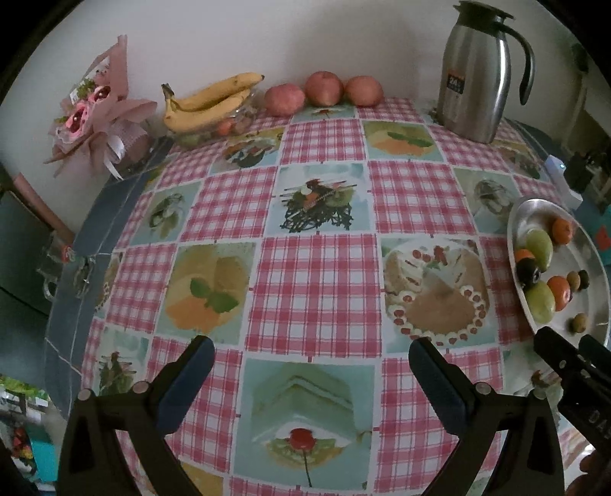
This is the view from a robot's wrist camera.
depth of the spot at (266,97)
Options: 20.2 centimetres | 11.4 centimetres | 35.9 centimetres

35.9 centimetres

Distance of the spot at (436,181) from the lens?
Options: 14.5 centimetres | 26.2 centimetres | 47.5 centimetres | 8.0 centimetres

26.2 centimetres

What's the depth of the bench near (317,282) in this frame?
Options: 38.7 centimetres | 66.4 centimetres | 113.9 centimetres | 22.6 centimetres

22.6 centimetres

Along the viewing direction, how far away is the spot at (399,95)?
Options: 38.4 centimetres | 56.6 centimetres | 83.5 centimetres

38.4 centimetres

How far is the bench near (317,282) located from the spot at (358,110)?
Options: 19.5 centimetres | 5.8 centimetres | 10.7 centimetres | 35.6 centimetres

35.6 centimetres

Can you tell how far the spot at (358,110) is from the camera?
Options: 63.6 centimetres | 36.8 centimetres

36.8 centimetres

